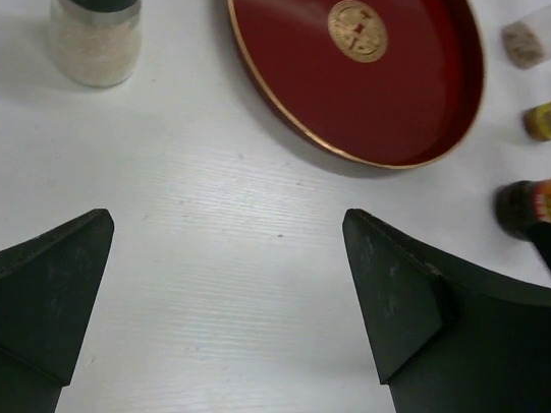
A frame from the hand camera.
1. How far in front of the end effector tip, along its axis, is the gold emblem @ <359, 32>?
29.0 cm
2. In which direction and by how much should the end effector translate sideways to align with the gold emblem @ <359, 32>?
Right by 12.8 cm
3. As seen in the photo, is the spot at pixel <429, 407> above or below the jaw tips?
Below
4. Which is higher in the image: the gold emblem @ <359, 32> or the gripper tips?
The gold emblem @ <359, 32>
